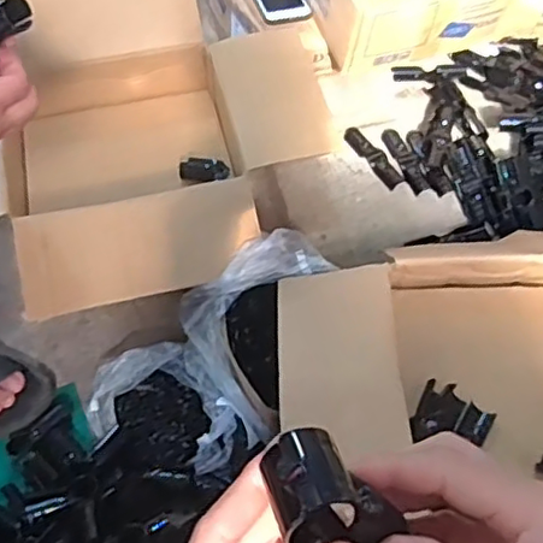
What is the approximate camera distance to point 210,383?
0.87 meters

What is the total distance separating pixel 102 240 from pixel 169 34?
389mm

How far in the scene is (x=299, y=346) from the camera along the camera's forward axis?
0.79 m

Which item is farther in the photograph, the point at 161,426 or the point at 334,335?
the point at 161,426

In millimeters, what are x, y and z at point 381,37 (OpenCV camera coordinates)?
(158, -339, 1026)

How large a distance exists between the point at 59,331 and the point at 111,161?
26.5cm

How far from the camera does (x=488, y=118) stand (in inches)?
45.89

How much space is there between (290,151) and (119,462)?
0.45 metres

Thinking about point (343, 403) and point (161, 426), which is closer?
point (343, 403)

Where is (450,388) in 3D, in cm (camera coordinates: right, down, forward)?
(20.0, 12.9, 81.8)

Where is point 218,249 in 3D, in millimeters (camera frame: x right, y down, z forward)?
(-67, -28, 892)

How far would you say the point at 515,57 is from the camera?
4.045 ft

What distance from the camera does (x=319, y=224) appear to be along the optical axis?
1.06 meters

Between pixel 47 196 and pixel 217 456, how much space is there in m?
0.46

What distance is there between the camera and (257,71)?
3.290 ft

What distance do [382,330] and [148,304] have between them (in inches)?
13.05

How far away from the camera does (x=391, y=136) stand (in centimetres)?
114.7

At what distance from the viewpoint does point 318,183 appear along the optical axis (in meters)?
1.10

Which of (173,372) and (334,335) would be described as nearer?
(334,335)

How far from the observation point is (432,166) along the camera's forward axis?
110.1 centimetres

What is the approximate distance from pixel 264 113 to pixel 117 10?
304 millimetres
